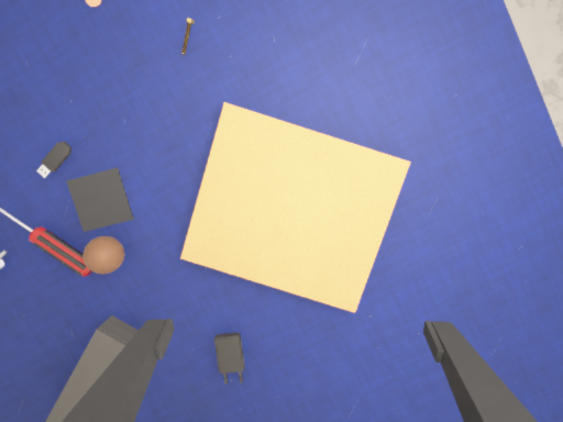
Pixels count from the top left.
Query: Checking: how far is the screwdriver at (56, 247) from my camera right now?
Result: I'd estimate 43.8 cm.
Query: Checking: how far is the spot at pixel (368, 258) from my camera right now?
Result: I'd estimate 42.4 cm.
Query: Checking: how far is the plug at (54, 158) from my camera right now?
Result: I'd estimate 43.4 cm.
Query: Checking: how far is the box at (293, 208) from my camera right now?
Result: I'd estimate 41.7 cm.
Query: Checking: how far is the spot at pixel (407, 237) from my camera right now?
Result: I'd estimate 44.5 cm.
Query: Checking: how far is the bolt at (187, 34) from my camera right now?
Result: I'd estimate 41.2 cm.
